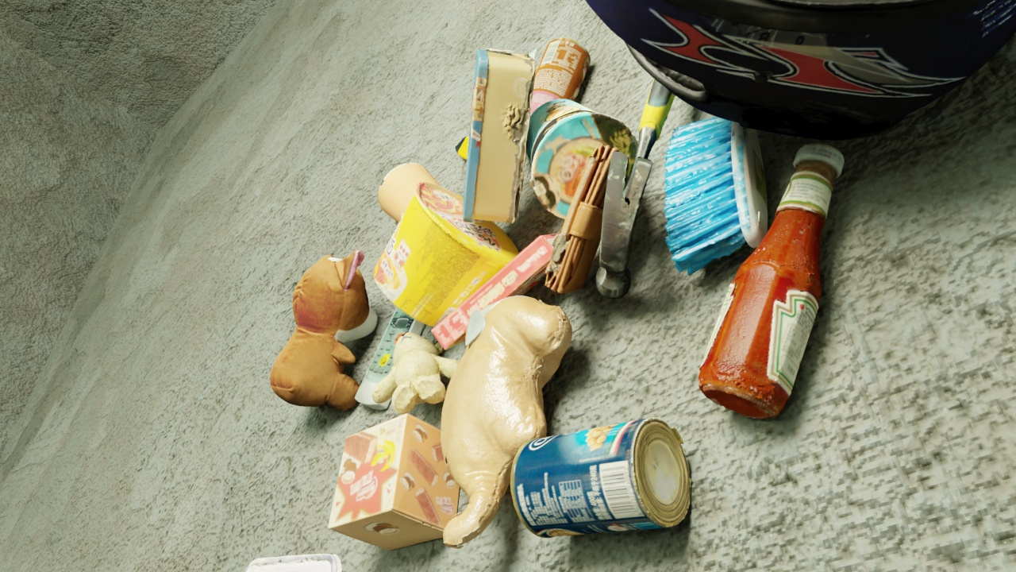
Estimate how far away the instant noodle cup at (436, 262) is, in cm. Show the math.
Endpoints: (460, 196), (383, 293)
Physical size ≈ 13.6 cm
Size in pixels = √((460 − 383)² + (293 − 196)²) = 124 px
Focal length ≈ 730 px
Depth = focal length × physical size / size in pixels = 730 × 13.6 / 124 = 80.1 cm
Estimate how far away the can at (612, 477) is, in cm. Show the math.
Endpoints: (511, 494), (690, 469)
Physical size ≈ 13.1 cm
Size in pixels = √((690 − 511)² + (494 − 469)²) = 181 px
Depth = focal length × physical size / size in pixels = 730 × 13.1 / 181 = 52.8 cm
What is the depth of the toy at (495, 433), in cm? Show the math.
Endpoints: (524, 295), (457, 547)
Physical size ≈ 23.0 cm
Size in pixels = √((524 − 457)² + (547 − 295)²) = 261 px
Depth = focal length × physical size / size in pixels = 730 × 23.0 / 261 = 64.3 cm
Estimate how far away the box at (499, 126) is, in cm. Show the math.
Endpoints: (506, 51), (489, 221)
Physical size ≈ 17.7 cm
Size in pixels = √((506 − 489)² + (221 − 51)²) = 171 px
Depth = focal length × physical size / size in pixels = 730 × 17.7 / 171 = 75.6 cm
